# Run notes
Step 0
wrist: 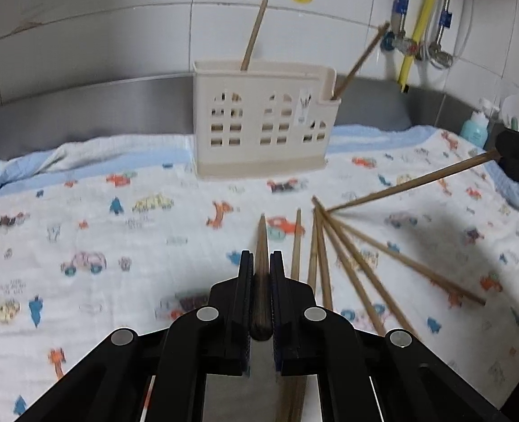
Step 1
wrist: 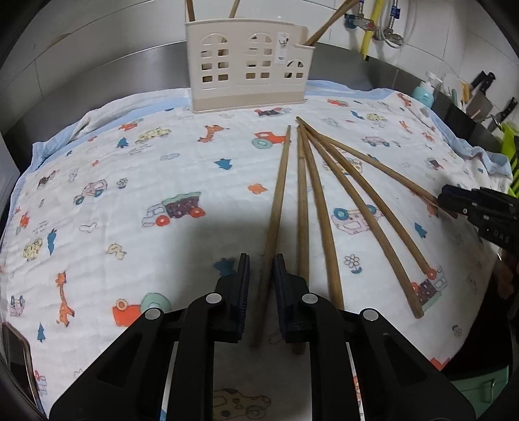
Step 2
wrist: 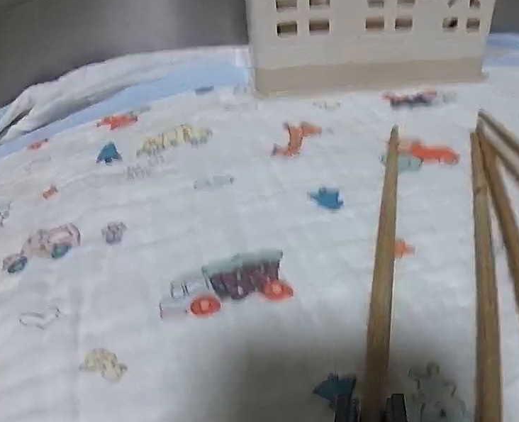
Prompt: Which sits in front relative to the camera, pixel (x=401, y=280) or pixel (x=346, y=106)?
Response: pixel (x=401, y=280)

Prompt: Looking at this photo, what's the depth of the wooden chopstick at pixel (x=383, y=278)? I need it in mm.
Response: 166 millimeters

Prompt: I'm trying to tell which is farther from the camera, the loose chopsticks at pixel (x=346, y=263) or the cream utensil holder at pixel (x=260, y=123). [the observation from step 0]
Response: the cream utensil holder

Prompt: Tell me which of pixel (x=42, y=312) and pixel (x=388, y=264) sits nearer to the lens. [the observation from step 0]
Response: pixel (x=42, y=312)

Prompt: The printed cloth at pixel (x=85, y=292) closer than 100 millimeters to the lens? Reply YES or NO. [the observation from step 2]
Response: NO

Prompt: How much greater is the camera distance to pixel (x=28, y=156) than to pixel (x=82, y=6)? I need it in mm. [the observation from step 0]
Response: 68 millimeters

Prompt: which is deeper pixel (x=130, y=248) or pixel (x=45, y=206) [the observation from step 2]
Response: pixel (x=45, y=206)

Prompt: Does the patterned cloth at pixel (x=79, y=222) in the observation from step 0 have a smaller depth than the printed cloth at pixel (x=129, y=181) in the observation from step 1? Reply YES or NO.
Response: NO

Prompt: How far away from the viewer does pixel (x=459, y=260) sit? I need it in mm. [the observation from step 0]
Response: 280 millimeters

